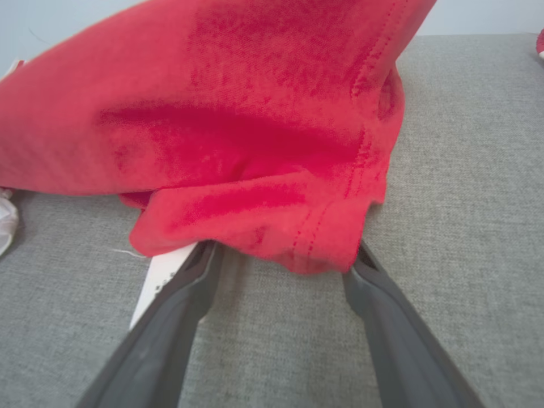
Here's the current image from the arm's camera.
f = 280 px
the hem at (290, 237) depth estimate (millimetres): 86
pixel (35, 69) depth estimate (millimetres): 95
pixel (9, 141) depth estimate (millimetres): 106
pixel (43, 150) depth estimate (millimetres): 106
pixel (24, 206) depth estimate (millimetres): 154
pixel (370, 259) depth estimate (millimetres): 84
